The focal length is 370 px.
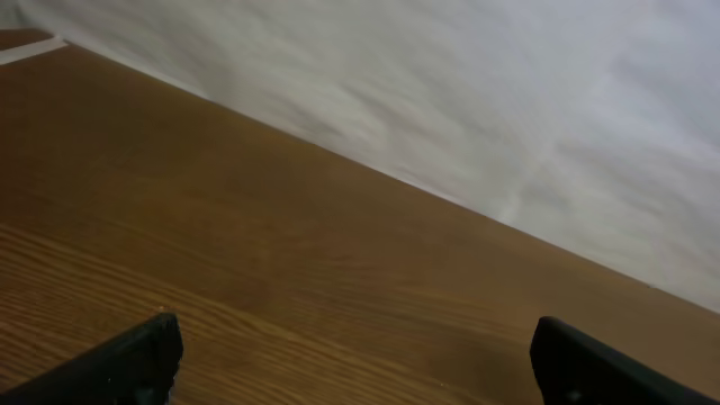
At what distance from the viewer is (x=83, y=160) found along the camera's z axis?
1.245 feet

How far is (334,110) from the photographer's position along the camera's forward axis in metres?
0.60

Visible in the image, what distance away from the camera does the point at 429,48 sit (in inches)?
21.39

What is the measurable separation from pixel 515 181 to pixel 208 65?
0.55 meters

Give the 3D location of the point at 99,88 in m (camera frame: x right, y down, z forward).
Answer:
(-0.360, -0.165, 0.516)

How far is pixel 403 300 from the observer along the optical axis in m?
0.39

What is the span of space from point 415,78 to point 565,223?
0.38 m

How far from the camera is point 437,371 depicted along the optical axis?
12.79 inches

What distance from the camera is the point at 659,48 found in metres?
0.51

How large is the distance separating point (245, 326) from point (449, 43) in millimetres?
475

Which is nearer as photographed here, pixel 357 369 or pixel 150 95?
pixel 357 369

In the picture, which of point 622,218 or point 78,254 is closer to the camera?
point 78,254

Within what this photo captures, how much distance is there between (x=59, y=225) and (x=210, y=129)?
0.27m

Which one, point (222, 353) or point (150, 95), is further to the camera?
point (150, 95)

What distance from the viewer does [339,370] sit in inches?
11.38

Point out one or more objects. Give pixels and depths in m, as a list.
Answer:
- white backdrop [506, 101]: 0.567 m

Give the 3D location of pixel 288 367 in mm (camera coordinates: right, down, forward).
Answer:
(-48, 124, 275)

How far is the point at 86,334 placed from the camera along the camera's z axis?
0.24 m
